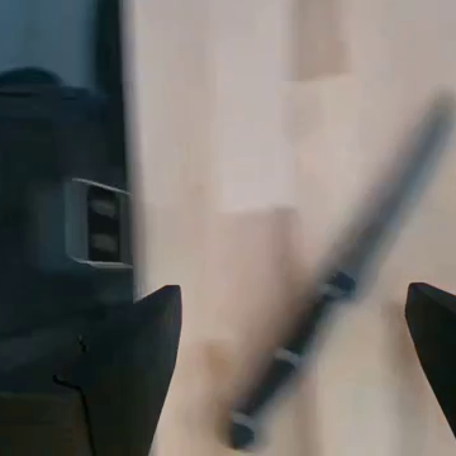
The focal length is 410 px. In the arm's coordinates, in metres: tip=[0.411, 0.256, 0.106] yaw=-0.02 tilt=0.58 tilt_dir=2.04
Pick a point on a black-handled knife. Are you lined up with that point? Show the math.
Black-handled knife: at (343, 280)
Spot straight below the gripper: (344, 293)
Offset right in the image ≈ 0.000 m
Offset up in the image ≈ 0.007 m
Image right, in the arm's axes = (cos(yaw), sin(yaw)) = (cos(-0.02), sin(-0.02)) = (1.000, -0.020)
Image up, in the arm's axes = (-sin(yaw), cos(yaw)) = (0.020, 1.000)
Move = offset right × image right + offset up × image up = 0.000 × (1.000, -0.020) + 0.007 × (0.020, 1.000) = (0.000, 0.007) m
Goal = tip + move = (0.411, 0.256) + (0.000, 0.007) = (0.411, 0.263) m
Length of the move = √(0.000² + 0.007²) = 0.007 m
Lined up (within 0.02 m)? 0.007 < 0.02, so yes
